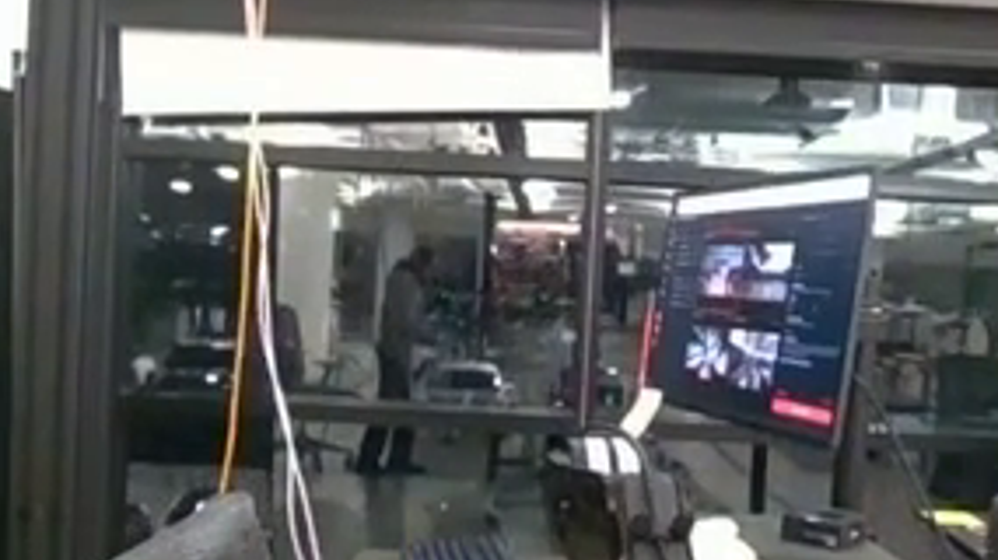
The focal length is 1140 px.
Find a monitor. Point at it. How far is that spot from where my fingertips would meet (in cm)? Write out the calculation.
Where the fingertips would meet: at (650, 537), depth ≈ 10.9 cm
Monitor: at (765, 267), depth ≈ 142.6 cm
Forward = object depth - fingertip depth = 142.6 - 10.9 = 131.7 cm
Right of the fingertips ≈ 27.1 cm
Down from the fingertips ≈ -11.4 cm
Distance = sqrt(forward^2 + right^2 + down^2) = sqrt(131.7^2 + 27.1^2 + (-11.4)^2) = 134.9 cm
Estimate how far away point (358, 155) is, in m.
3.539
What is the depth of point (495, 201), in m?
3.559
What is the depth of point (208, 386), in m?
3.584
